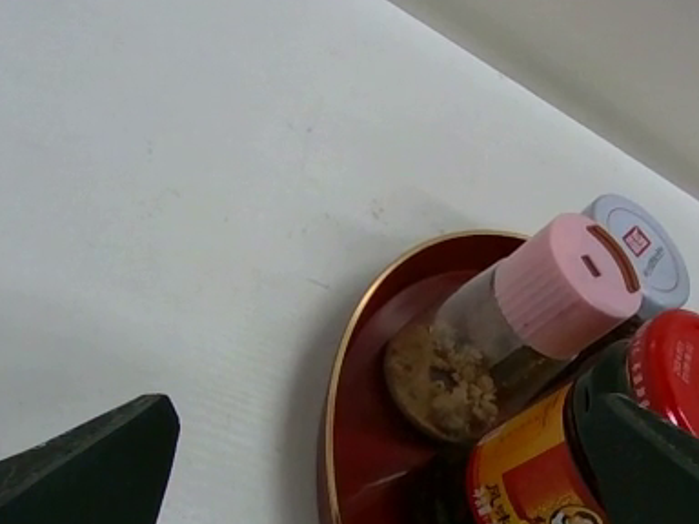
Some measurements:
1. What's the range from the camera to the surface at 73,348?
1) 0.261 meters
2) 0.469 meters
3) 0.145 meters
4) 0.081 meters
1
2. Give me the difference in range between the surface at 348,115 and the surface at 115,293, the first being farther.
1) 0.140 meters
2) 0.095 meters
1
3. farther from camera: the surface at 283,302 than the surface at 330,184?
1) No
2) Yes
1
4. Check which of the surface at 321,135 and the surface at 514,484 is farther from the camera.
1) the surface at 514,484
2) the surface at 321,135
2
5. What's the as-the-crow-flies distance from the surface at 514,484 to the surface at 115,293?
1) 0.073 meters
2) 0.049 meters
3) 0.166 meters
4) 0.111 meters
3
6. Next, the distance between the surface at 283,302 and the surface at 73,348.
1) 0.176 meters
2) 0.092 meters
2
